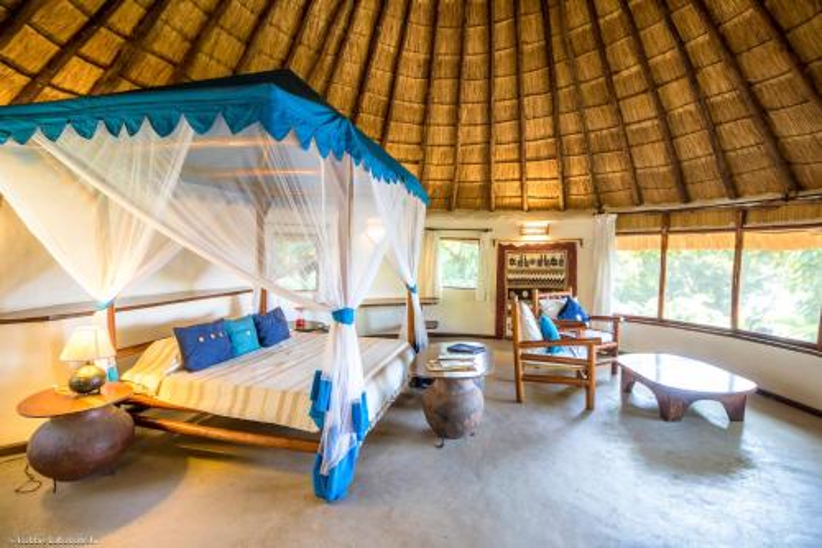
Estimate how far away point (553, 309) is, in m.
5.11
